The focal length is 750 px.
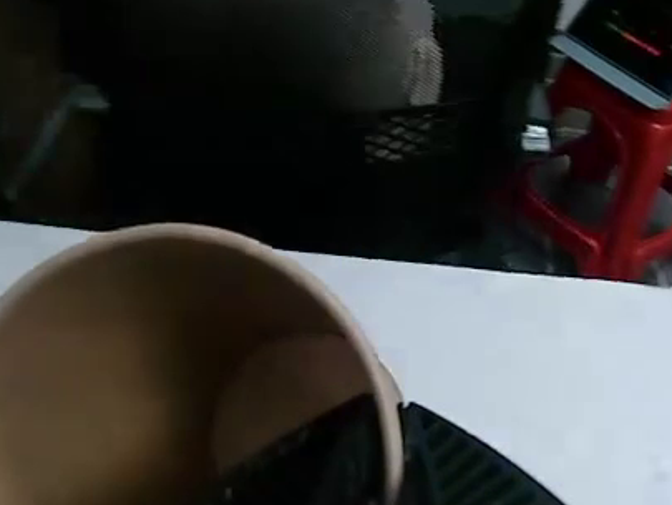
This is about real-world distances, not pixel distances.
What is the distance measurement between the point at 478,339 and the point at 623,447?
10.9 centimetres

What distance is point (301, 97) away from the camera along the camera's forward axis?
0.725 m

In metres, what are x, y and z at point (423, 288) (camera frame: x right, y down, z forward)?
(0.060, 0.024, 0.510)

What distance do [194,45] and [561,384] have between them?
17.56 inches

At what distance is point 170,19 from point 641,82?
73.6 centimetres

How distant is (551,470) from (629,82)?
2.769ft

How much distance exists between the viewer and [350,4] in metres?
0.667

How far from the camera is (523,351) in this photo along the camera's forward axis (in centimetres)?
47.4

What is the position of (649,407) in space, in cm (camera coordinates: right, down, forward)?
(19.2, 9.5, 44.6)

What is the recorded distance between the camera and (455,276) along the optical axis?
0.519m

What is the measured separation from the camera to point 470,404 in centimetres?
44.5

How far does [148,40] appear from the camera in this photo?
0.707 meters

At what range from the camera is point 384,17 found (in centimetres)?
69.0

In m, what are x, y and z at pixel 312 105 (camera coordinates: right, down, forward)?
(-0.022, -0.140, 0.733)

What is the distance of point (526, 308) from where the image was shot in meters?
0.499

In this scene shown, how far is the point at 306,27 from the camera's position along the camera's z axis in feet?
2.209
